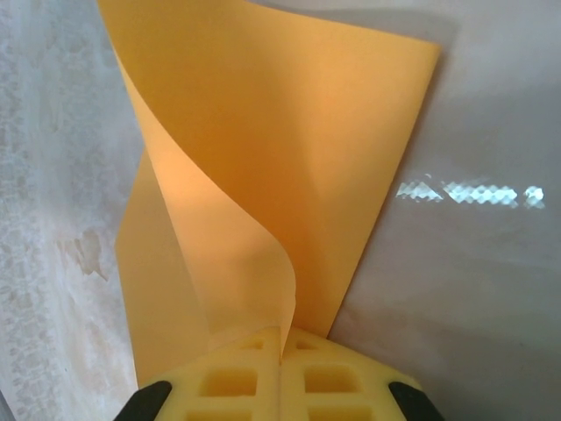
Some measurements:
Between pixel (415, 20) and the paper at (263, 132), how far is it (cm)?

Just about 3.9 cm.

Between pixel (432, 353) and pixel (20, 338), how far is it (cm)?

Just about 42.2 cm.

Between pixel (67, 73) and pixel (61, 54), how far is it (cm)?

Just about 1.0 cm.

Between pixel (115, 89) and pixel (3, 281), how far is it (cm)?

Just about 35.3 cm.

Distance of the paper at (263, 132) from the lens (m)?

It's about 0.084 m away.

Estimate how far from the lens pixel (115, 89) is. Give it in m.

It's about 0.140 m away.

